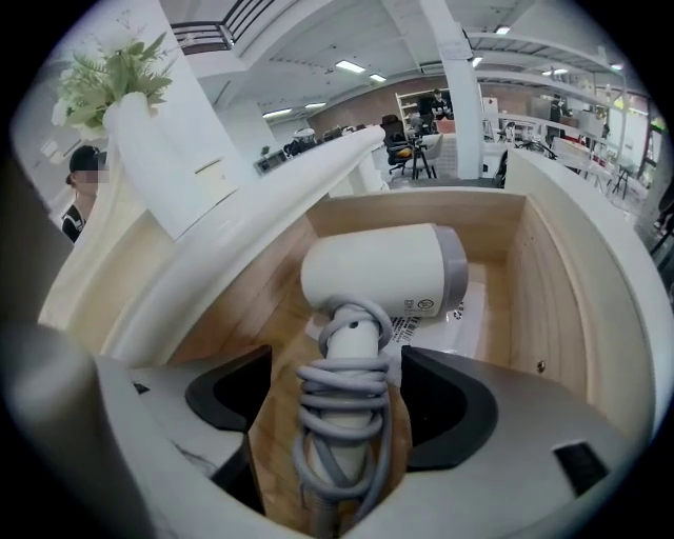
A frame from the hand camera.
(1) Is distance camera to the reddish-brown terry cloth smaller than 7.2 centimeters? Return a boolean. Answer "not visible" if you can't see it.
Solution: not visible
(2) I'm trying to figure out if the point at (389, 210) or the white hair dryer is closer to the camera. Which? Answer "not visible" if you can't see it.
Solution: white hair dryer
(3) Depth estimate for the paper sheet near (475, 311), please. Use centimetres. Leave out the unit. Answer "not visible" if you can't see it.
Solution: 10.8
